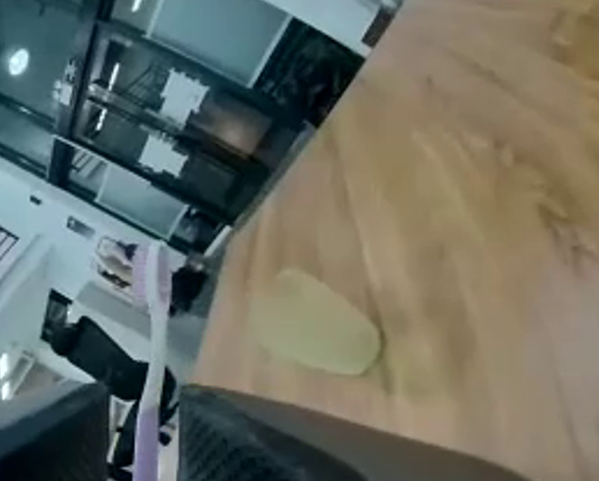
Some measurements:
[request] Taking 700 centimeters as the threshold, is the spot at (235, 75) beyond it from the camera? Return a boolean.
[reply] False
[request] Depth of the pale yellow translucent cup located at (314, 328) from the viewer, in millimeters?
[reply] 299 millimeters.
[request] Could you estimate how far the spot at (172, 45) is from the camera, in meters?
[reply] 2.781 meters.
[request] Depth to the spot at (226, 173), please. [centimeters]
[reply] 360.9 centimeters.
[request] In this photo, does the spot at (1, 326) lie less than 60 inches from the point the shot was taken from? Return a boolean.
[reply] False
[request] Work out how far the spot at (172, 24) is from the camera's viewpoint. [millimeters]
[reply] 2648 millimeters.
